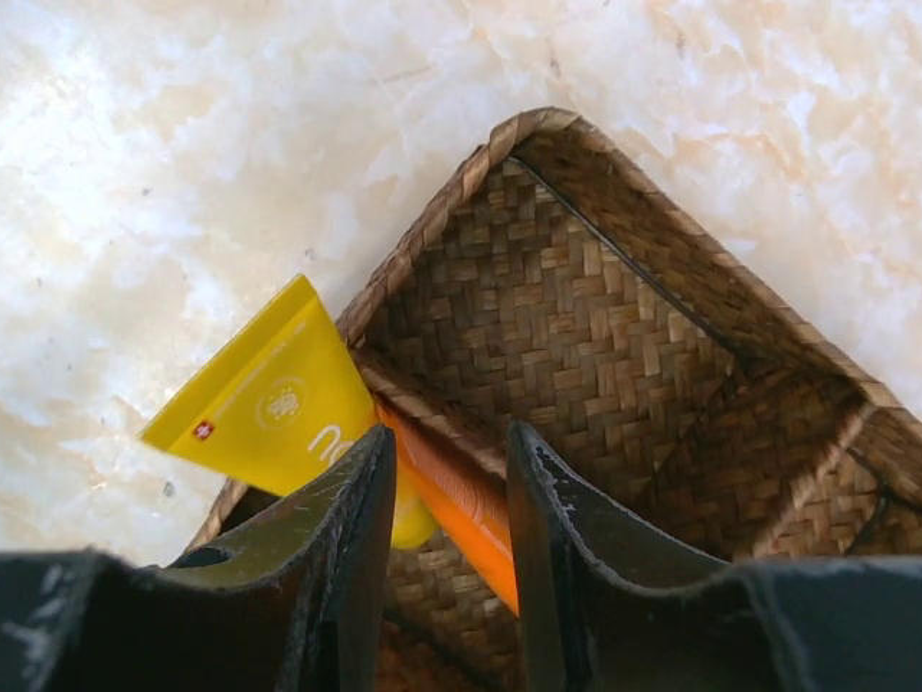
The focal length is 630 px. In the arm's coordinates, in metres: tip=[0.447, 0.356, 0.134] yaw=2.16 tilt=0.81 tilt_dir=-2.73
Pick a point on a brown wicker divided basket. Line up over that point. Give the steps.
Brown wicker divided basket: at (558, 310)
Going straight down, the gripper lands at: (430, 411)
Offset right in the image ≈ 0.064 m
Offset up in the image ≈ 0.029 m
Image right, in the arm's axes = (cos(yaw), sin(yaw)) = (cos(2.16), sin(2.16)) = (-0.556, 0.831)
Image up, in the arm's axes = (-sin(yaw), cos(yaw)) = (-0.831, -0.556)
Move = offset right × image right + offset up × image up = 0.064 × (-0.556, 0.831) + 0.029 × (-0.831, -0.556) = (-0.060, 0.037) m
Target = tip + move = (0.447, 0.356) + (-0.060, 0.037) = (0.387, 0.393) m
Length of the move = √((-0.060)² + 0.037²) = 0.070 m
Lined up before moving (within 0.02 m)? 0.070 ≥ 0.02, so no
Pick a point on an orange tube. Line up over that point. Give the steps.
Orange tube: at (460, 493)
Going straight down, the gripper lands at: (430, 411)
Offset right in the image ≈ 0.009 m
Offset up in the image ≈ -0.026 m
Image right, in the arm's axes = (cos(yaw), sin(yaw)) = (cos(2.16), sin(2.16)) = (-0.556, 0.831)
Image up, in the arm's axes = (-sin(yaw), cos(yaw)) = (-0.831, -0.556)
Move = offset right × image right + offset up × image up = 0.009 × (-0.556, 0.831) + (-0.026) × (-0.831, -0.556) = (0.017, 0.022) m
Target = tip + move = (0.447, 0.356) + (0.017, 0.022) = (0.464, 0.378) m
Length of the move = √(0.017² + 0.022²) = 0.028 m
Lined up before moving (within 0.02 m)? 0.028 ≥ 0.02, so no
